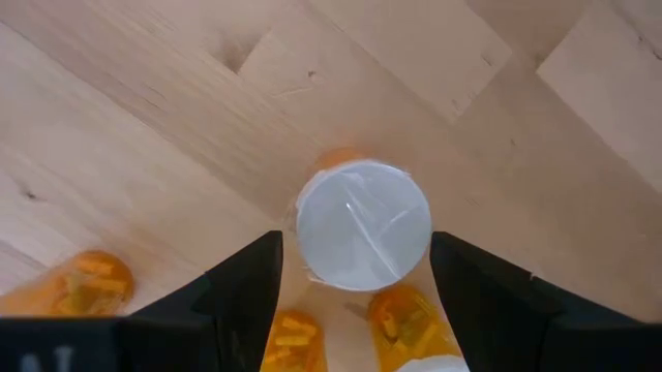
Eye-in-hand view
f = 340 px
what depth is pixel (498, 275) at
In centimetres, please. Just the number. 7.2
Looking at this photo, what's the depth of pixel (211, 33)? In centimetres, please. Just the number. 15.3
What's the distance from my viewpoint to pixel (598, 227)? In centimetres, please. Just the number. 19.1
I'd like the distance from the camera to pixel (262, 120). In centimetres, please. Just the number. 16.4
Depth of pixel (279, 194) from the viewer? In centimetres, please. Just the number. 17.4
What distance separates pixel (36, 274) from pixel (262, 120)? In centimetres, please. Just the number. 14.5
